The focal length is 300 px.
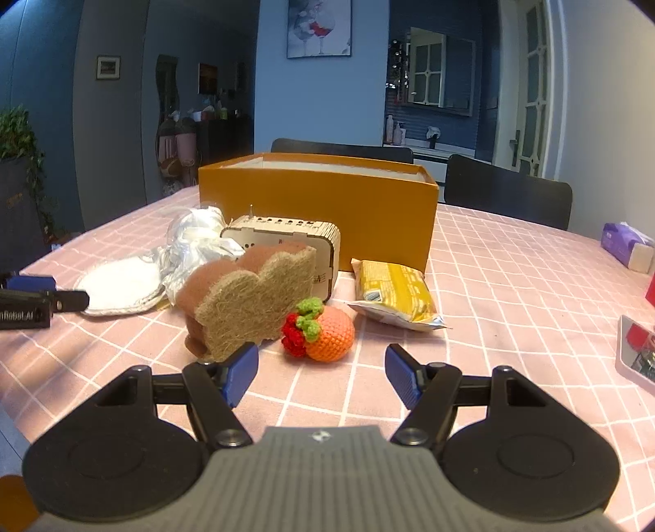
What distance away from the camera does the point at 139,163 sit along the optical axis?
231.4 cm

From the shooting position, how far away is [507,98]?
1514 millimetres

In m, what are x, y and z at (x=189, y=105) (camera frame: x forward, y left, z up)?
(2.758, 1.459, 1.900)

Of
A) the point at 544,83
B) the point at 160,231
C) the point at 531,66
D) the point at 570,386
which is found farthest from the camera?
the point at 531,66

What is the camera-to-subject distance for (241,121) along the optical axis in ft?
10.799

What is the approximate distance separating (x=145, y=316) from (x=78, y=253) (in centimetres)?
27.4

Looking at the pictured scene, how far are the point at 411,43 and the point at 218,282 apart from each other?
9.048 ft

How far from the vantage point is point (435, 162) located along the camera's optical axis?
75.78 inches

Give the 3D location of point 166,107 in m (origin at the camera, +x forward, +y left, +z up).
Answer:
(2.438, 1.564, 1.712)

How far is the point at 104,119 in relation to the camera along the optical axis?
5.777 ft

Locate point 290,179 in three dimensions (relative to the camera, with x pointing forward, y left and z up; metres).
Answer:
(0.332, 0.036, 0.111)

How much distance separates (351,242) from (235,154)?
3415 millimetres

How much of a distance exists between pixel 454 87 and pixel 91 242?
2.706 metres

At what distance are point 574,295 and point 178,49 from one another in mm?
3587

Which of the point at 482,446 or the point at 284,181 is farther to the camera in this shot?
the point at 284,181

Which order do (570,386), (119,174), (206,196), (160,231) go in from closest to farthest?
1. (570,386)
2. (206,196)
3. (160,231)
4. (119,174)

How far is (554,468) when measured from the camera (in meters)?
0.041

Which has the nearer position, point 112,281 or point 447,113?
point 112,281

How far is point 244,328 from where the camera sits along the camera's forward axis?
0.214 m

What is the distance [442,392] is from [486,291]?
316mm

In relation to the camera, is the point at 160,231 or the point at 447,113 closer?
the point at 160,231

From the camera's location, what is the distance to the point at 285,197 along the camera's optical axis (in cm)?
34.4

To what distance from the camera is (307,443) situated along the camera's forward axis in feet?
0.183
